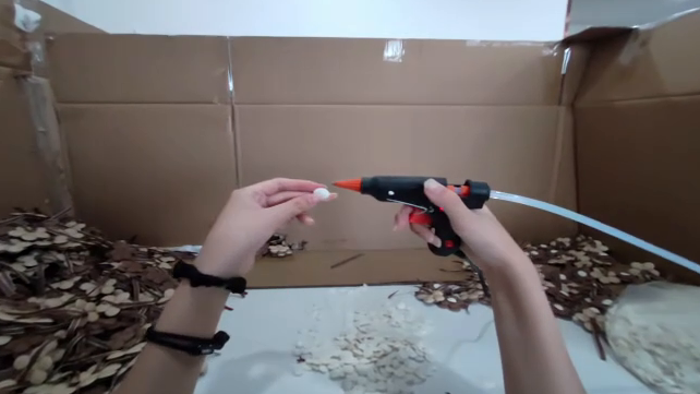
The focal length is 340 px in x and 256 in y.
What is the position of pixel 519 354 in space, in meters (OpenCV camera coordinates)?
(0.128, 0.157, 0.283)

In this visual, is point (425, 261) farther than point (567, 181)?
No

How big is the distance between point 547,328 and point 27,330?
22.40 inches

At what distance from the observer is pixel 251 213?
11.29 inches

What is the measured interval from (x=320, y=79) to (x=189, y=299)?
1.970 ft

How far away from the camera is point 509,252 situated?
0.924ft

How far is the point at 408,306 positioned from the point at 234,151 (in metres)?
0.518

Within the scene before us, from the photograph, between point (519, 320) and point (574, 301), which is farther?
point (574, 301)

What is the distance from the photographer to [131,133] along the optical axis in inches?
28.63

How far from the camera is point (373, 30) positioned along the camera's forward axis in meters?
1.633

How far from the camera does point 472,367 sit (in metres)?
0.451

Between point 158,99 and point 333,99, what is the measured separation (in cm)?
36.7

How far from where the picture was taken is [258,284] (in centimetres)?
66.6

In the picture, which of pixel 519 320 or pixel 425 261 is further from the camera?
pixel 425 261

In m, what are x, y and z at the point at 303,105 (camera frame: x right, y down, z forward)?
(-0.099, -0.255, 0.695)

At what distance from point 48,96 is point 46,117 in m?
0.056

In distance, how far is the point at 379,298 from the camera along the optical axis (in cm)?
61.1

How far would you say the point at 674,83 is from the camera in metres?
0.525

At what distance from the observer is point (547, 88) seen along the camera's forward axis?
0.724 m

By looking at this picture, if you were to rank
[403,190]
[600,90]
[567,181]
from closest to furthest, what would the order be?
[403,190] < [600,90] < [567,181]

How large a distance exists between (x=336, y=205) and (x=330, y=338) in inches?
16.83

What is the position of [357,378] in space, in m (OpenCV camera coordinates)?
(0.008, 0.272, 0.426)

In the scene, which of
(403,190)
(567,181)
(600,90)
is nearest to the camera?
(403,190)
